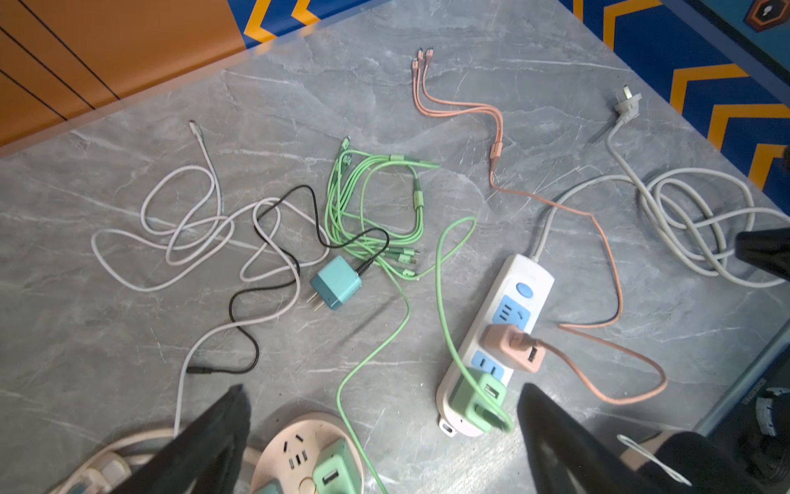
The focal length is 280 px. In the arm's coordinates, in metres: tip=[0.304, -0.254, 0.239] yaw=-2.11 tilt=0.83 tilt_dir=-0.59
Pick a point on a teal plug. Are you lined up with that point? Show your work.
Teal plug: at (335, 282)
Going straight down, the gripper lands at: (370, 368)
Offset right in the picture ≈ -0.040 m
Offset up in the picture ≈ 0.083 m
Picture right, in the arm's axes = (cos(yaw), sin(yaw)) = (cos(-2.11), sin(-2.11)) = (-0.513, -0.858)
Picture up, in the arm's axes = (-sin(yaw), cos(yaw)) = (0.858, -0.513)
Move = offset right · picture right + offset up · picture up = -0.040 · (-0.513, -0.858) + 0.083 · (0.858, -0.513) = (0.092, -0.008) m
New position = tip + move = (0.304, -0.254) + (0.092, -0.008) = (0.396, -0.262) m
Length of the move = √(0.092² + (-0.008)²) = 0.092 m
Lined up (within 0.02 m)? 0.092 ≥ 0.02, so no
